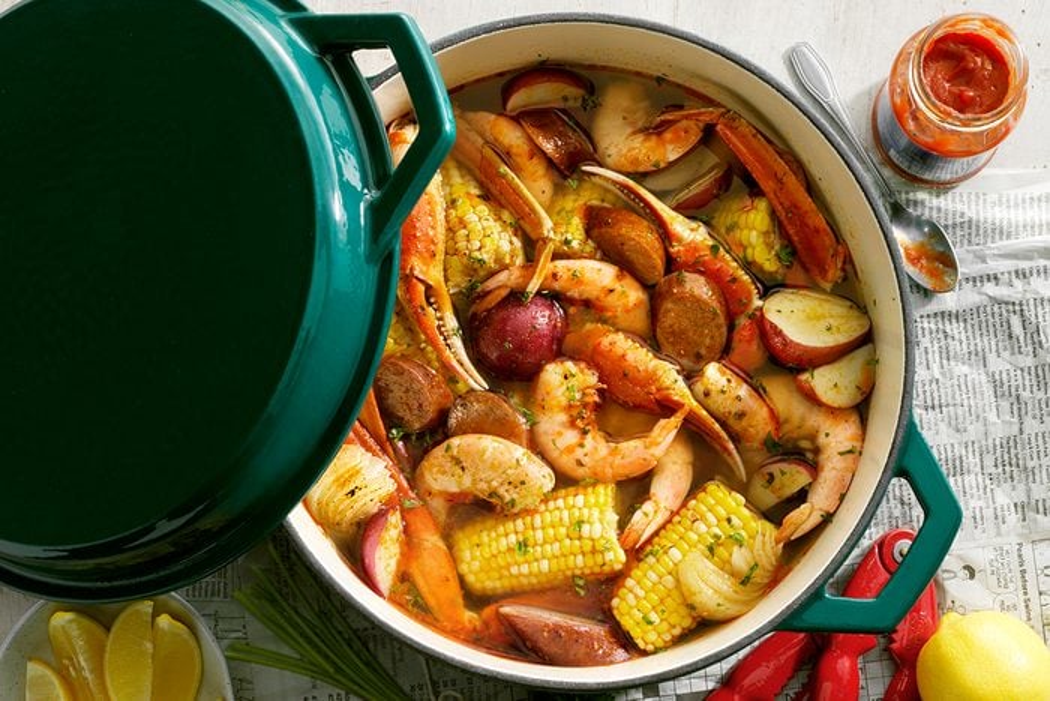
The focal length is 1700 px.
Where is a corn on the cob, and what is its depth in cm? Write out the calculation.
Location: (542, 544)
Opposite edges: (456, 568), (615, 523)
Span in pixels = √((615 - 456)² + (568 - 523)²) = 165 px
Real span ≈ 7.4 cm
Distance = focal length × real span / span in pixels = 1700 × 7.4 / 165 = 76.2 cm
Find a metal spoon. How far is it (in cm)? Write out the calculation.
Location: (905, 222)
Opposite edges: (794, 45), (950, 288)
Span in pixels = √((950 - 794)² + (288 - 45)²) = 289 px
Real span ≈ 13.7 cm
Distance = focal length × real span / span in pixels = 1700 × 13.7 / 289 = 80.6 cm
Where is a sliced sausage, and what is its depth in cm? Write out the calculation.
Location: (564, 637)
Opposite edges: (500, 617), (632, 656)
Span in pixels = √((632 - 500)² + (656 - 617)²) = 138 px
Real span ≈ 6.1 cm
Distance = focal length × real span / span in pixels = 1700 × 6.1 / 138 = 75.1 cm
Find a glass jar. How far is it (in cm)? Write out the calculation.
Location: (950, 99)
Opposite edges: (902, 174), (999, 21)
Span in pixels = √((999 - 902)² + (174 - 21)²) = 181 px
Real span ≈ 8.4 cm
Distance = focal length × real span / span in pixels = 1700 × 8.4 / 181 = 78.9 cm
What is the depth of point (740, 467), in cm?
76.7
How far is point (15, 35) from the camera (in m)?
0.623
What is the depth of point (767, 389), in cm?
76.9
